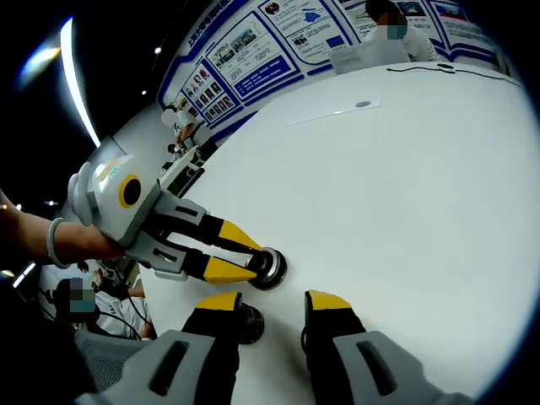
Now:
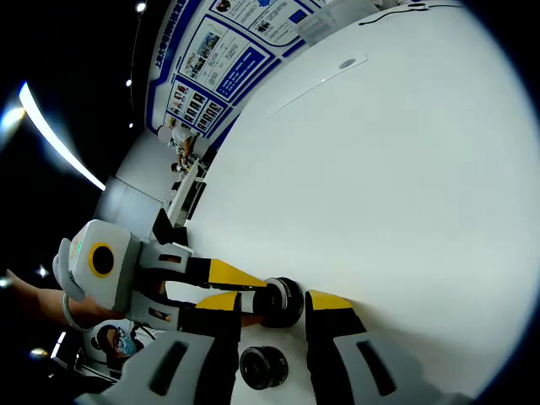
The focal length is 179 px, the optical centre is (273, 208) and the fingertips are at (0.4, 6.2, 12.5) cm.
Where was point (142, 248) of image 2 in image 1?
[160, 196]
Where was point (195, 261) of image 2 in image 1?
[208, 219]
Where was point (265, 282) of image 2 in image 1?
[262, 248]
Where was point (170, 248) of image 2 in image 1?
[188, 203]
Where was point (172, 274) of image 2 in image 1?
[184, 225]
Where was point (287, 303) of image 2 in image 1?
[274, 271]
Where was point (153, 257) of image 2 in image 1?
[169, 206]
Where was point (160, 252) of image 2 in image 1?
[177, 204]
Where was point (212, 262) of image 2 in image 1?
[224, 223]
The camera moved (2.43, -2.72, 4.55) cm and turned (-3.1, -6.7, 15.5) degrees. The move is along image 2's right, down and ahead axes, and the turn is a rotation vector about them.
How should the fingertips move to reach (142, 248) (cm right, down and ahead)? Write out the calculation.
Same point in image 1: (160, 196)
Lens distortion: too large to triangulate
Depth by eye ≈ 13.5 cm
Right of the camera ≈ -12.5 cm
Down from the camera ≈ 3.8 cm
Offset = (right, down, depth) - fingertips = (-12.5, 3.8, 13.5) - (0.4, 6.2, 12.5) = (-12.9, -2.4, 1.0) cm
Between the fingers? no
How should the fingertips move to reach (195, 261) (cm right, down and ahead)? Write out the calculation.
Same point in image 1: (208, 219)
Lens distortion: too large to triangulate
Depth by eye ≈ 13.3 cm
Right of the camera ≈ -6.4 cm
Down from the camera ≈ 4.4 cm
Offset = (right, down, depth) - fingertips = (-6.4, 4.4, 13.3) - (0.4, 6.2, 12.5) = (-6.8, -1.8, 0.8) cm
Between the fingers? no
